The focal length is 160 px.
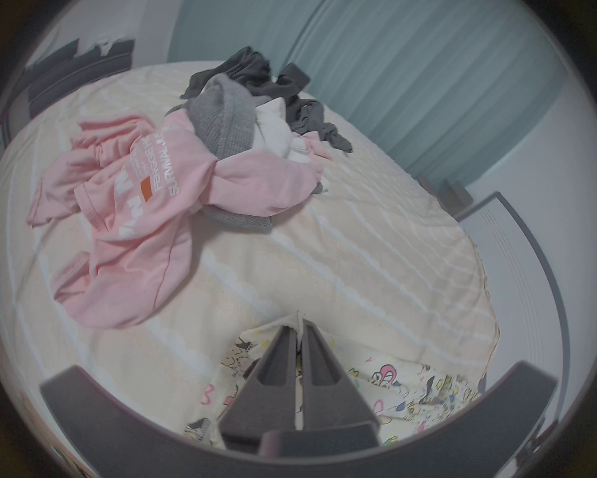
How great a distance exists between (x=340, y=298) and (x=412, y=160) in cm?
138.8

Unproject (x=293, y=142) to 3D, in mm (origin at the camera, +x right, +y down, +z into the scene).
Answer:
(-7, -152, 233)

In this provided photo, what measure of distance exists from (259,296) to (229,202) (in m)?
0.09

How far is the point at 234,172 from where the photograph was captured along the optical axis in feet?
0.42

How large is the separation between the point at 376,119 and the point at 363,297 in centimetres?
127.3

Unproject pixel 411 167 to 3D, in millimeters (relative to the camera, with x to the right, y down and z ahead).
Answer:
(948, -594, 1107)

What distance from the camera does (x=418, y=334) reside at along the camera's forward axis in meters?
0.22

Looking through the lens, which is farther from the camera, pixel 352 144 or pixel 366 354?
pixel 352 144

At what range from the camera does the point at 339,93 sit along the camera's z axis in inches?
34.75

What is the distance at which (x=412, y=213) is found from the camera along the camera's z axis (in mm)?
472

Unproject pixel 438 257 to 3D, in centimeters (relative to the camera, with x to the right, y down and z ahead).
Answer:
(43.5, 5.9, 39.7)

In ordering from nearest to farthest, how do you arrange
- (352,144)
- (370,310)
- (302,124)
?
(370,310)
(302,124)
(352,144)

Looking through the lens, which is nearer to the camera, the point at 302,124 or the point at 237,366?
the point at 237,366

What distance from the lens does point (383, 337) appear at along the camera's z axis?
187mm

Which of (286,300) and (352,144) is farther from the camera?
(352,144)

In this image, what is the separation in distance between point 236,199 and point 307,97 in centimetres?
94.5

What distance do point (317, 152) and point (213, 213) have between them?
1.004 feet

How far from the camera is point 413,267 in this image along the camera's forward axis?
30.9cm

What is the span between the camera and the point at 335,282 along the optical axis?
0.649ft

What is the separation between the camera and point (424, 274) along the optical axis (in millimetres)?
319

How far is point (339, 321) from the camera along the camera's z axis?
0.567 ft

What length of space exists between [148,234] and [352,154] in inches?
22.26

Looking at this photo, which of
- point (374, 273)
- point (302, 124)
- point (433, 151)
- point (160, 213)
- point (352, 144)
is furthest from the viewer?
point (433, 151)
